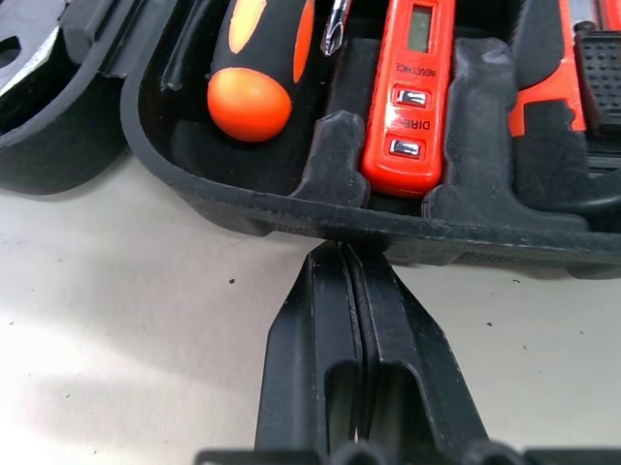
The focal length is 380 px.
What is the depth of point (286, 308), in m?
0.073
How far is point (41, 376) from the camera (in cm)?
9.7
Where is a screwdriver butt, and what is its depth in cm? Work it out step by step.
Position in the image: (250, 103)
Opposite edges: (208, 105), (291, 105)
Size in pixels = 291 − 208 = 83 px
Actual size ≈ 2.1 cm
Depth = focal length × actual size ÷ size in pixels = 380 × 2.1 ÷ 83 = 9.6 cm
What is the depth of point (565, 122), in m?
0.088
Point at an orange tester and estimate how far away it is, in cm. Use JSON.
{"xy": [411, 92], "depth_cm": 9.2}
